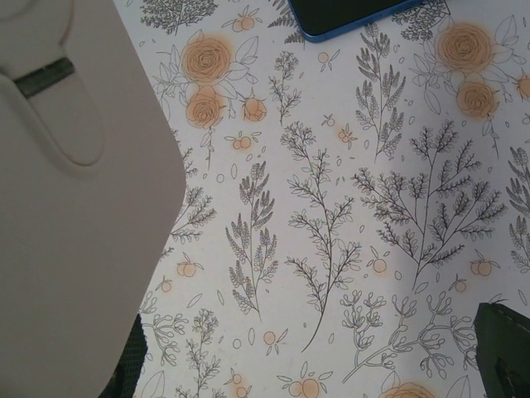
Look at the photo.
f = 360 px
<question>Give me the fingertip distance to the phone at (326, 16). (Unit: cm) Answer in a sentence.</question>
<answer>The gap between the jaw tips and the phone at (326, 16) is about 24.4 cm.</answer>
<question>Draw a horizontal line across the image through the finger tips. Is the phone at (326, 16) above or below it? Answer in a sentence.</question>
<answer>In the image, the phone at (326, 16) is above the finger tips.</answer>
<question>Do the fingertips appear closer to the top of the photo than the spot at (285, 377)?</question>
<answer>Yes.</answer>
